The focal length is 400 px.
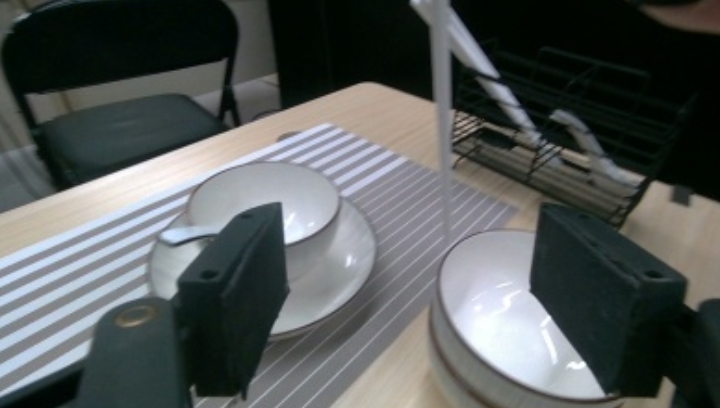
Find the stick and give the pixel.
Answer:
[440,93]

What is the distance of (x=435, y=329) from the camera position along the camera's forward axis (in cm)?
22.3

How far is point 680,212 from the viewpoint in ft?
1.466

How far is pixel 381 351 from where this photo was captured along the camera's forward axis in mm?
294

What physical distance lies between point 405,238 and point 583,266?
31.5 cm

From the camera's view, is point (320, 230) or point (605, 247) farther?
point (320, 230)

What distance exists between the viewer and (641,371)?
0.069 meters

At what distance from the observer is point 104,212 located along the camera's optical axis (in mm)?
409

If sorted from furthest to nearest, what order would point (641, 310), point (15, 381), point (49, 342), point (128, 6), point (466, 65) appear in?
point (128, 6), point (466, 65), point (49, 342), point (15, 381), point (641, 310)

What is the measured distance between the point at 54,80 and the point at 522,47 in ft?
3.401

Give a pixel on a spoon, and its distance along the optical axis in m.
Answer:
(186, 234), 0.254 m

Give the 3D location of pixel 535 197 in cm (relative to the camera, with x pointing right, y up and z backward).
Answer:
(20.3, 0.8, -45.9)

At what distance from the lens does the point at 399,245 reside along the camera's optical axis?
0.385 meters

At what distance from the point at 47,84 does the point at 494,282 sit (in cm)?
88.7

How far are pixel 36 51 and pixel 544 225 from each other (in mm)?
897

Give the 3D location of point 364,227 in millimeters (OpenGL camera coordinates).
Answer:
(4, -21, -359)

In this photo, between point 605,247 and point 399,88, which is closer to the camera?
point 605,247

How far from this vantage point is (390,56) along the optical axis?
4.635 ft

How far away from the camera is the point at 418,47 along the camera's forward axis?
1315 millimetres
